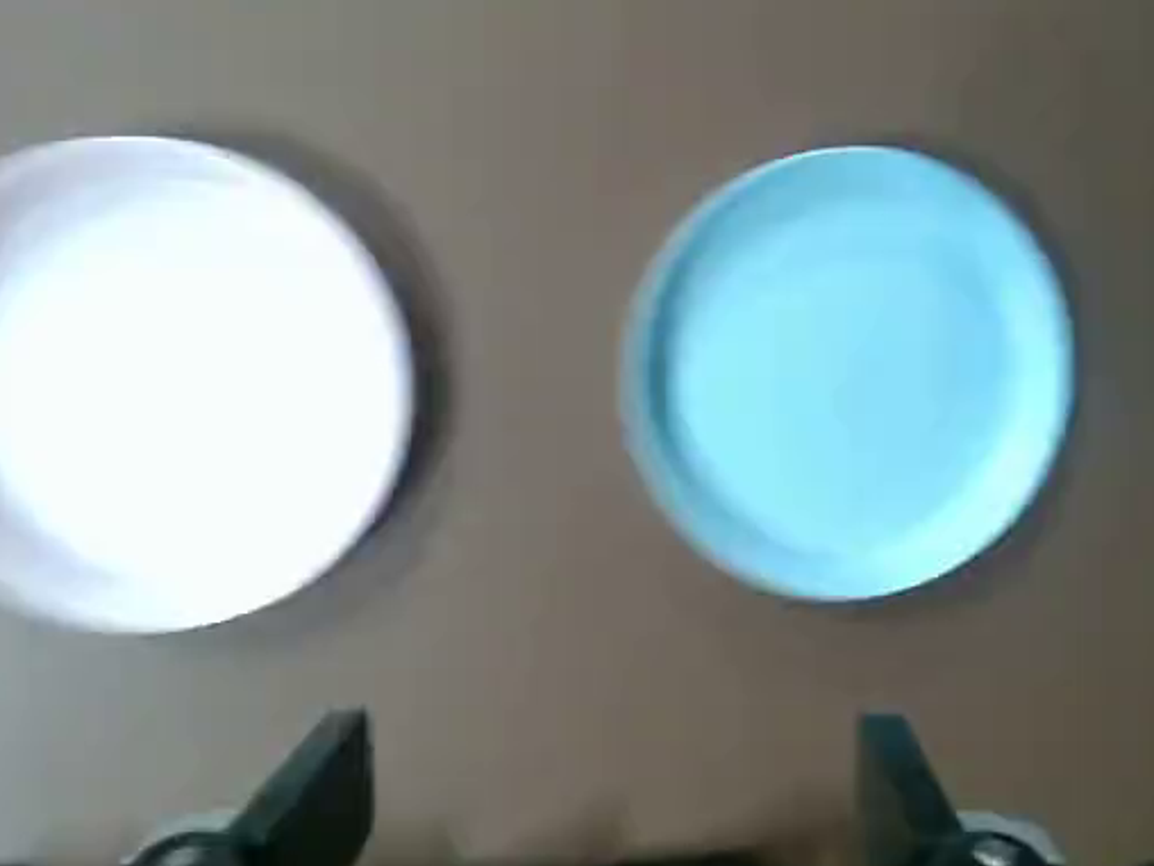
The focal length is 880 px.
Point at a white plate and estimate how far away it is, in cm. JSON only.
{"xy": [178, 362], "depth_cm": 34.6}
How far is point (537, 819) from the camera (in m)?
0.38
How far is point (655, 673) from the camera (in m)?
0.38
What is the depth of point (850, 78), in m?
0.37
